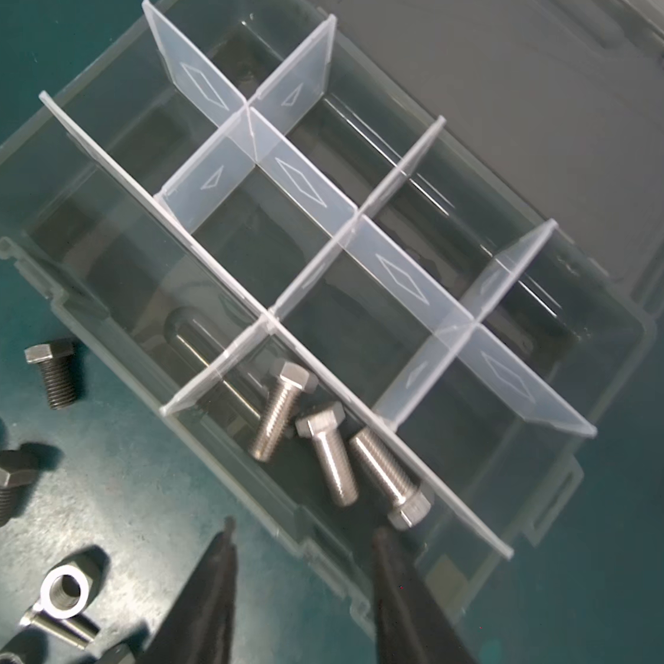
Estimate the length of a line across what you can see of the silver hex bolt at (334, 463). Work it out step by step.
True size ≈ 5.1 cm
Opposite edges: (316, 409), (349, 505)
Size in the image = sqrt((349 - 316)^2 + (505 - 409)^2) = 102 px
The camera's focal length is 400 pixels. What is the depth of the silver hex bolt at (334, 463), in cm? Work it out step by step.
Distance from the camera = focal length * true size / size in the image = 400 * 5.1 / 102 = 20.0 cm
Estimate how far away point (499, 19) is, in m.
0.277
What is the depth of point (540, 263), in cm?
22.1
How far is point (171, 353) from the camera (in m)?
0.229
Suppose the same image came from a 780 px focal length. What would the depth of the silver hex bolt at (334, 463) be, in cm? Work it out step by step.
Distance from the camera = focal length * true size / size in the image = 780 * 5.1 / 102 = 39.0 cm
